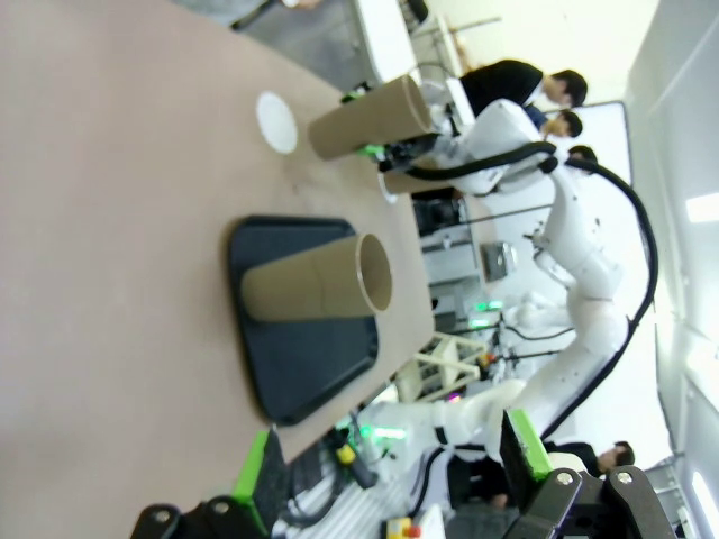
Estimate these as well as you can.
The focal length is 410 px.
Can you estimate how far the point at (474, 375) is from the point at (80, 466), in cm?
Approximately 193.6 centimeters.
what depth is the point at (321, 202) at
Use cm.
Approximately 66.4 centimeters.
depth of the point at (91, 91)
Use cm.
Approximately 29.2 centimeters.
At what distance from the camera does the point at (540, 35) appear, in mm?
Approximately 3120 millimeters.
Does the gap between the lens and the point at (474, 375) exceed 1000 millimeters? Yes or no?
Yes.
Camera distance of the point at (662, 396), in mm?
Approximately 3412 millimeters.
